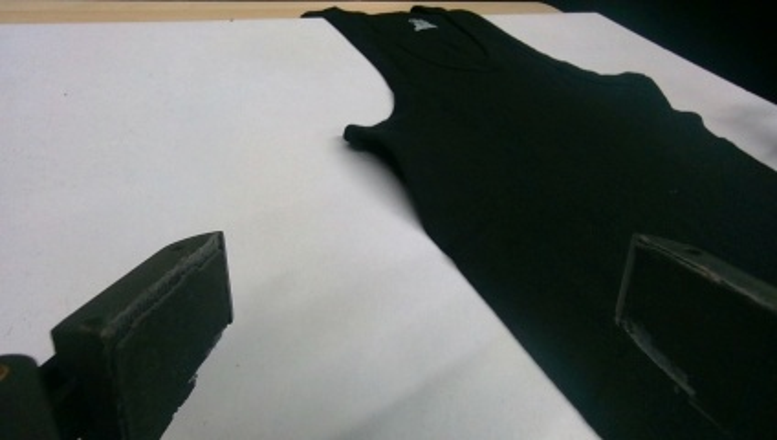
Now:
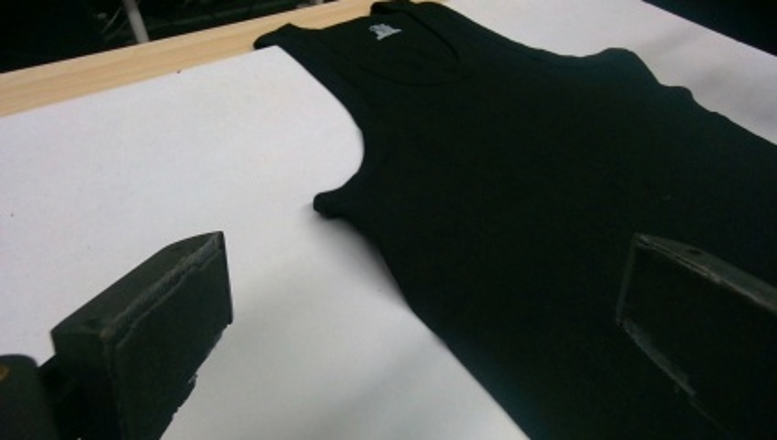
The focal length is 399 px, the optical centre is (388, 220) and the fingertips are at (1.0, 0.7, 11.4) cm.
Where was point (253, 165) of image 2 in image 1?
[291, 98]
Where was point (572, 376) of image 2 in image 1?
[575, 311]
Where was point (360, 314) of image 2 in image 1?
[377, 226]
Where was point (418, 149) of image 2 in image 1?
[445, 113]
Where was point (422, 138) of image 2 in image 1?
[449, 106]
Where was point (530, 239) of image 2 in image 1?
[542, 197]
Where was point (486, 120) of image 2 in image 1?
[509, 104]
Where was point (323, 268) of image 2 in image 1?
[348, 188]
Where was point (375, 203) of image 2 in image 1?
[402, 143]
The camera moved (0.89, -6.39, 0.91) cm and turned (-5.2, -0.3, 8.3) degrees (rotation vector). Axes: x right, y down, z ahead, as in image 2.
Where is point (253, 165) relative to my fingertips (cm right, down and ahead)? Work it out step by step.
Same point in image 1: (291, 98)
Lens distortion: small
Without the rotation = (291, 98) rotated by (5.2, 0.3, -8.3) degrees = (270, 73)
Disparity in y = 73 - 165 = -92 px
Pixels from centre = 73 - 220 = -147 px
Depth = (focal length * move down - pixels from centre * move ahead) / disparity = (399 * (-6.39) - (-147) * 0.91) / (-92) = (-2549.61 - (-133.77)) / (-92) = -2415.84 / (-92) = 26.3 cm
Right of the camera = (x - centre x) * depth / focal length = (253 - 388) * 26.3 / 399 = -8.9 cm
Down from the camera = (y - centre y) * depth / focal length = (165 - 220) * 26.3 / 399 = -3.6 cm
Offset = (right, down, depth) - fingertips = (-8.9, -3.6, 26.3) - (1.0, 0.7, 11.4) = (-9.9, -4.3, 14.9) cm
Between the fingers? no
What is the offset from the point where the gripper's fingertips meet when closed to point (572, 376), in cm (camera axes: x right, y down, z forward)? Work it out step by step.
Same point in image 1: (575, 311)
Lens distortion: small
Without the rotation = (575, 311) rotated by (5.2, 0.3, -8.3) degrees = (584, 246)
Disparity in y = 246 - 376 = -130 px
Pixels from centre = 246 - 220 = 26 px
Depth = (focal length * move down - pixels from centre * move ahead) / disparity = (399 * (-6.39) - 26 * 0.91) / (-130) = (-2549.61 - 23.66) / (-130) = -2573.27 / (-130) = 19.8 cm
Right of the camera = (x - centre x) * depth / focal length = (572 - 388) * 19.8 / 399 = 9.1 cm
Down from the camera = (y - centre y) * depth / focal length = (376 - 220) * 19.8 / 399 = 7.7 cm
Offset = (right, down, depth) - fingertips = (9.1, 7.7, 19.8) - (1.0, 0.7, 11.4) = (8.1, 7.0, 8.4) cm
Between the fingers? no
